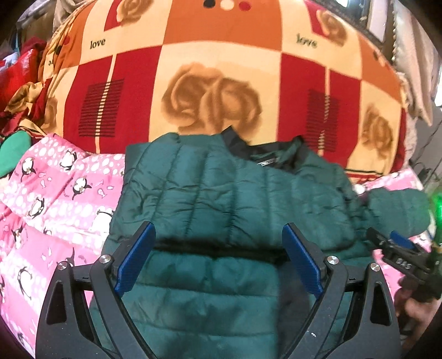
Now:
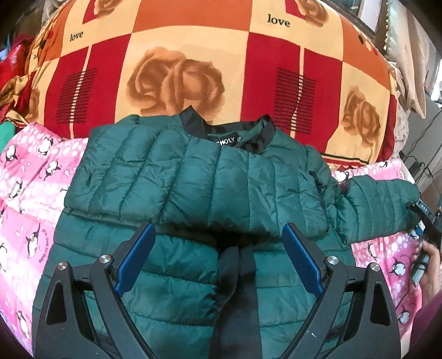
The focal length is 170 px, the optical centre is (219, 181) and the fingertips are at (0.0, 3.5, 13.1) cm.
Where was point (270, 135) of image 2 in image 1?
[304, 155]
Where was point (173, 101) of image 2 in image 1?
[212, 120]
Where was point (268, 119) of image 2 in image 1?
[302, 139]
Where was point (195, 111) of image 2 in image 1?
[235, 131]
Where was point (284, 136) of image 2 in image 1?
[316, 156]
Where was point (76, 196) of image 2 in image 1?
[126, 223]
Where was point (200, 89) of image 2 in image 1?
[239, 109]
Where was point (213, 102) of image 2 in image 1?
[252, 123]
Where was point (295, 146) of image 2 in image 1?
[325, 165]
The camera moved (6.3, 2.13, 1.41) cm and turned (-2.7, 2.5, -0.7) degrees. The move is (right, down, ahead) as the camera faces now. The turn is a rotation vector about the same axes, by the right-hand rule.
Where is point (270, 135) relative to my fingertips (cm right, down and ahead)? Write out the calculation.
In image 1: (304, 155)
Lens distortion: too large to triangulate
Depth by eye ~ 30.1 cm
Right of the camera ~ 9.7 cm
Down from the camera ~ -8.5 cm
Offset = (right, down, depth) - fingertips = (9.7, -8.5, 30.1) - (0.0, 3.5, 13.1) = (9.7, -12.0, 17.0) cm
Would the fingertips close on that exact spot? no
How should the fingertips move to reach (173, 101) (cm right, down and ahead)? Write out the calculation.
In image 1: (212, 120)
Lens distortion: too large to triangulate
Depth by eye ~ 29.1 cm
Right of the camera ~ -8.7 cm
Down from the camera ~ -15.1 cm
Offset = (right, down, depth) - fingertips = (-8.7, -15.1, 29.1) - (0.0, 3.5, 13.1) = (-8.7, -18.6, 16.0) cm
Would the fingertips close on that exact spot? no
